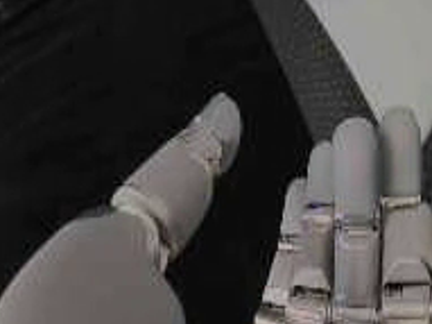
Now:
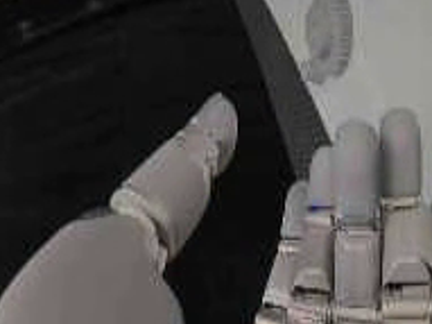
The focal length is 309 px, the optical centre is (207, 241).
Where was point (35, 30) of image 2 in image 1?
[11, 8]
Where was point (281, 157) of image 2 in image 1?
[281, 83]
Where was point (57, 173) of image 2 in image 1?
[50, 145]
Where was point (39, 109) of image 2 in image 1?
[25, 87]
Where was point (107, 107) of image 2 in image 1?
[93, 69]
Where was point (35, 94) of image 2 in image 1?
[18, 72]
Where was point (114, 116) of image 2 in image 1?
[101, 77]
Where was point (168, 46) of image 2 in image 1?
out of view
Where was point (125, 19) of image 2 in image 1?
out of view
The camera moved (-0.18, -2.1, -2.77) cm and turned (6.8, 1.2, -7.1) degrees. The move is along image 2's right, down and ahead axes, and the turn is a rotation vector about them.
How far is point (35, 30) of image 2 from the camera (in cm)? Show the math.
Same point in image 1: (11, 8)
Lens distortion: too large to triangulate
Depth ≈ 131.8 cm
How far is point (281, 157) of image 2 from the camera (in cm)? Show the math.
Same point in image 1: (281, 83)
Lens distortion: too large to triangulate
Depth ≈ 91.3 cm
